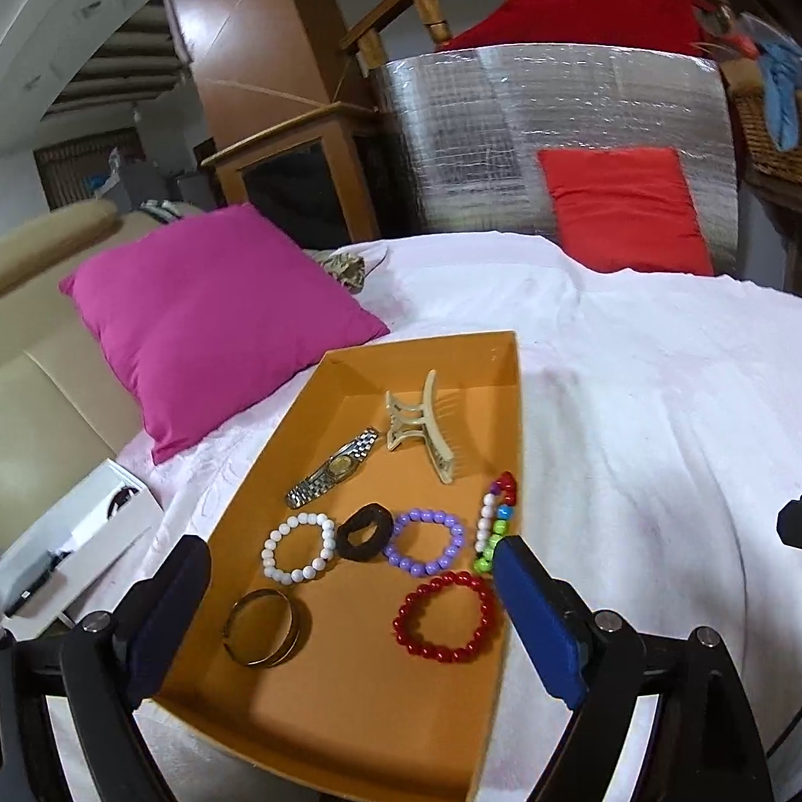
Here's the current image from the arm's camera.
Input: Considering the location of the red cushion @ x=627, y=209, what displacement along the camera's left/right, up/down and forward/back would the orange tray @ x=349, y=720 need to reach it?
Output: Right 64.7 cm, up 68.3 cm and forward 45.0 cm
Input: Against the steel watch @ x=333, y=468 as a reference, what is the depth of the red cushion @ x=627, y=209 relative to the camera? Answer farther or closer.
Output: Farther
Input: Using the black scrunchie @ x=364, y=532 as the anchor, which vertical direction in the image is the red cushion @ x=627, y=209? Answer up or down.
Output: Up
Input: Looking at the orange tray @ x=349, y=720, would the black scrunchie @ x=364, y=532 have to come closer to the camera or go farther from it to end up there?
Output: Closer
